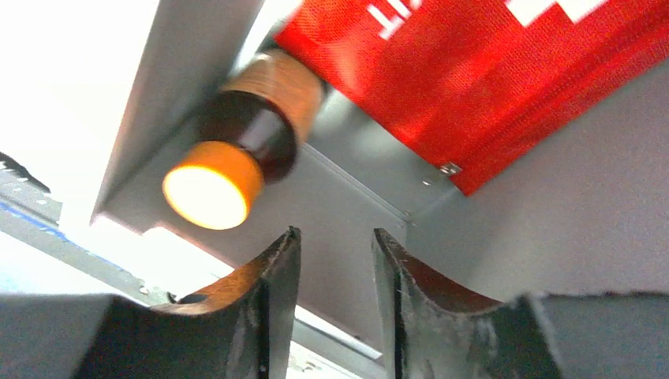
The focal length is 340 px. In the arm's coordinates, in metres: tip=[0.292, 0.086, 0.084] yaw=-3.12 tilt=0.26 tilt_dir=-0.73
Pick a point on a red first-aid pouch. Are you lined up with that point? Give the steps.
Red first-aid pouch: pixel (472, 74)
Where the gripper would land: (361, 139)
Offset right in the picture ≈ 0.050 m
Offset up in the picture ≈ 0.055 m
Picture right, in the arm's axes = (cos(yaw), sin(yaw)) = (cos(-3.12), sin(-3.12)) = (-1.000, -0.022)
Picture up, in the arm's axes = (-sin(yaw), cos(yaw)) = (0.022, -1.000)
Move = offset right × picture right + offset up × picture up = 0.050 × (-1.000, -0.022) + 0.055 × (0.022, -1.000) = (-0.049, -0.056) m
Goal = tip + move = (0.292, 0.086) + (-0.049, -0.056) = (0.243, 0.030) m
Distance to move = √((-0.049)² + (-0.056)²) = 0.074 m
Lined up (within 0.02 m)? 0.074 ≥ 0.02, so no
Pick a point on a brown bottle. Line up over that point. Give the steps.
Brown bottle: pixel (256, 118)
Where the gripper would land: (361, 139)
Offset right in the picture ≈ -0.033 m
Offset up in the picture ≈ 0.048 m
Picture right, in the arm's axes = (cos(yaw), sin(yaw)) = (cos(-3.12), sin(-3.12)) = (-1.000, -0.022)
Picture up, in the arm's axes = (-sin(yaw), cos(yaw)) = (0.022, -1.000)
Move = offset right × picture right + offset up × picture up = -0.033 × (-1.000, -0.022) + 0.048 × (0.022, -1.000) = (0.034, -0.047) m
Goal = tip + move = (0.292, 0.086) + (0.034, -0.047) = (0.326, 0.039) m
Distance to move = √(0.034² + (-0.047)²) = 0.058 m
Lined up before moving (within 0.02 m)? 0.058 ≥ 0.02, so no
